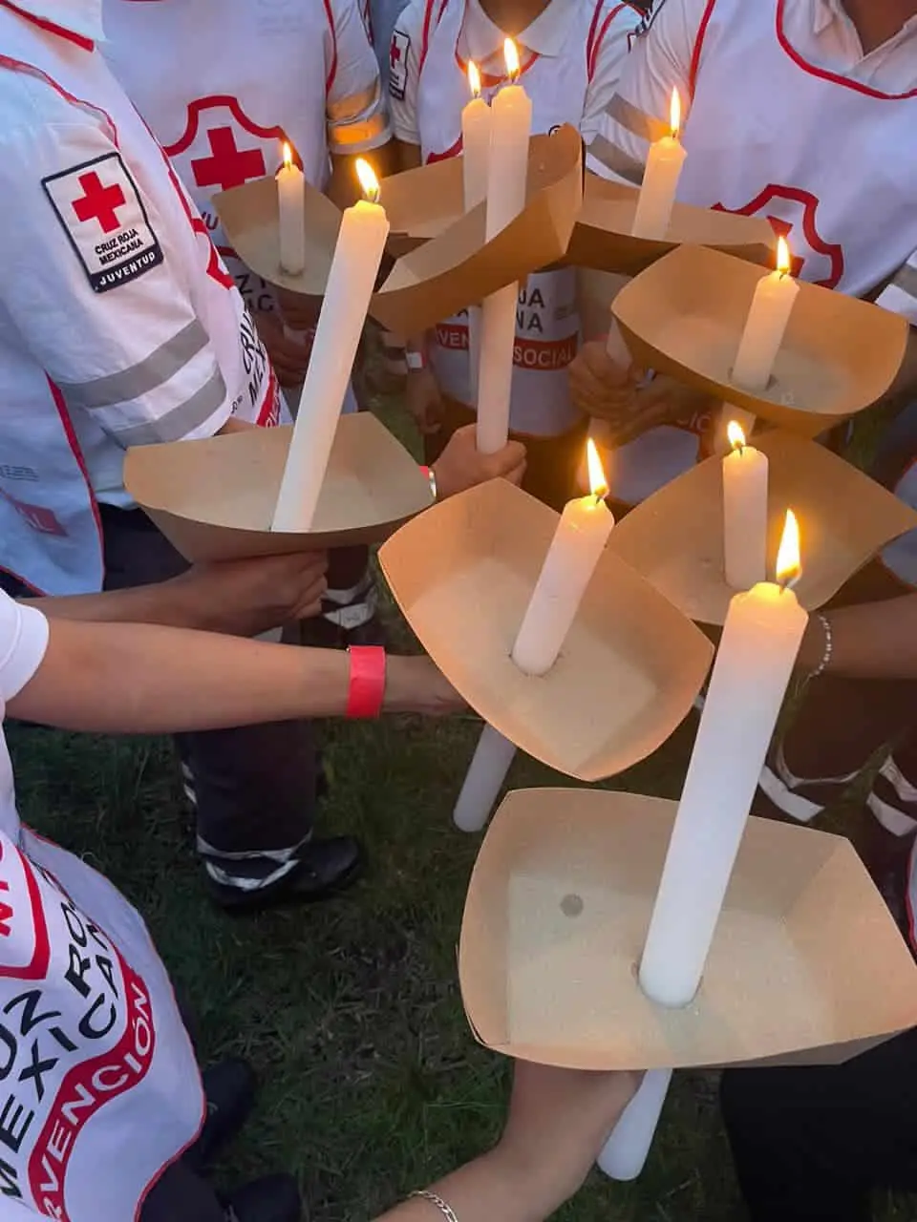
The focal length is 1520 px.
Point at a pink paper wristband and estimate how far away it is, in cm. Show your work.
Pixel: (366, 682)
Opposite edges: (362, 719), (368, 645)
Span in pixels = sqrt((368 - 362)**2 + (719 - 645)**2) = 74 px
True span ~ 5.0 cm
Distance from the camera = focal length * true span / span in pixels = 1520 * 5.0 / 74 = 102.7 cm
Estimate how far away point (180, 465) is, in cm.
94.0
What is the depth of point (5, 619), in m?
0.950
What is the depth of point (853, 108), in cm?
118.3
